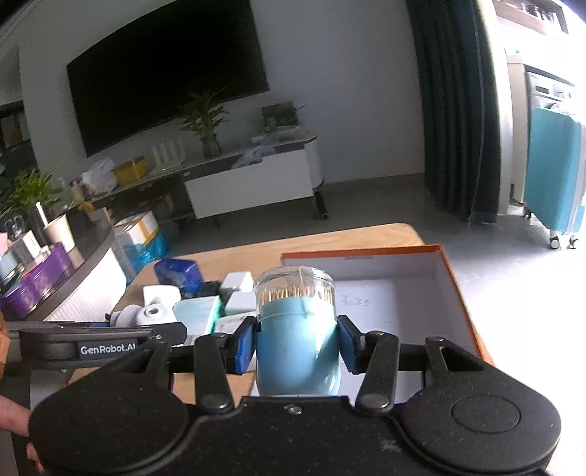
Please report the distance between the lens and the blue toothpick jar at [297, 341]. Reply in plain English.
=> The blue toothpick jar at [297, 341] sits about 10.6 centimeters away.
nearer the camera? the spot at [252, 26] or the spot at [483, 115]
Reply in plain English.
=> That would be the spot at [483, 115].
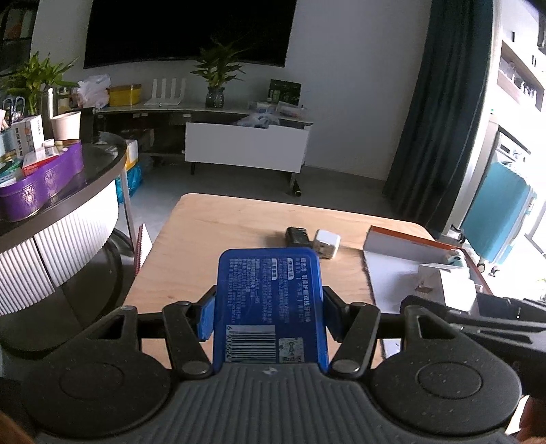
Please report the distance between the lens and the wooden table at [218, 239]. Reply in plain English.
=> The wooden table at [218, 239] sits about 36.8 centimeters away.
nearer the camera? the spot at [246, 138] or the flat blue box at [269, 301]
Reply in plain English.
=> That would be the flat blue box at [269, 301].
